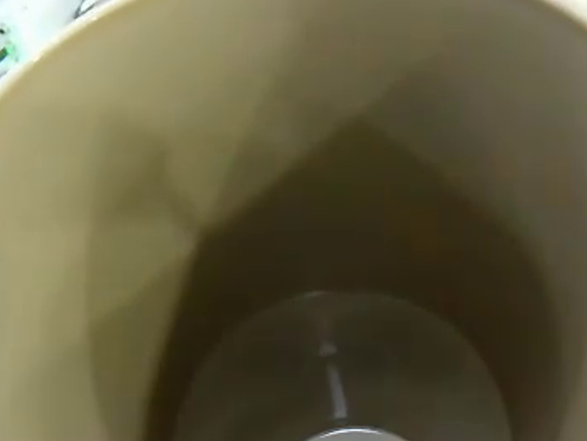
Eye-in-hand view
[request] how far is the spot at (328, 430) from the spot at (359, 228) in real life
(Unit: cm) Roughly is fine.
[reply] 6 cm
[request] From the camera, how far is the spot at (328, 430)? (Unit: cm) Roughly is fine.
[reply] 16 cm
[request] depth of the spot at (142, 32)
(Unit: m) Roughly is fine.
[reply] 0.11 m
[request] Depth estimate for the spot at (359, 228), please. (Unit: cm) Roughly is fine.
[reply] 14 cm
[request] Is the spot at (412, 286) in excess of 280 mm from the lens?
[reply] no
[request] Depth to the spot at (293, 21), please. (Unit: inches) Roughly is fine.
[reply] 5 in
